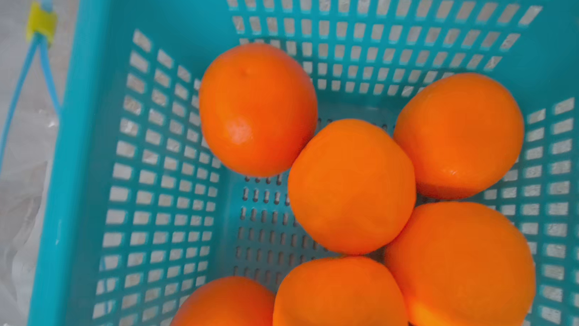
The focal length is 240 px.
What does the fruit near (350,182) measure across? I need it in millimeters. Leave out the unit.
72
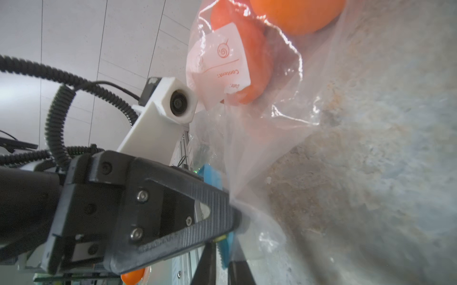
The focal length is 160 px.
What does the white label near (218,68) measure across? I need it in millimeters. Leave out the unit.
55
